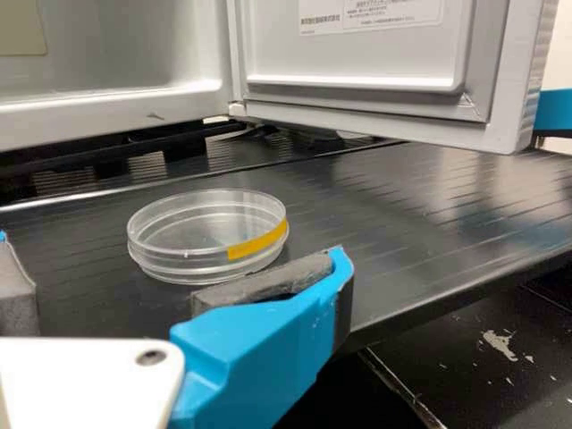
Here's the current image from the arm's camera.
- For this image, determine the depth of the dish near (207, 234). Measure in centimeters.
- The z-distance from the camera to the dish near (207, 234) is 25.0cm.
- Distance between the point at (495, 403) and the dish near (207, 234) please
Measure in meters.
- The distance from the point at (495, 403) to the dish near (207, 234) is 0.260m.
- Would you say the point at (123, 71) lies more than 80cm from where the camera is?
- No
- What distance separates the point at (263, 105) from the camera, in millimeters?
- From where the picture was taken, the point at (263, 105) is about 455mm away.
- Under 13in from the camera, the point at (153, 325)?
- Yes
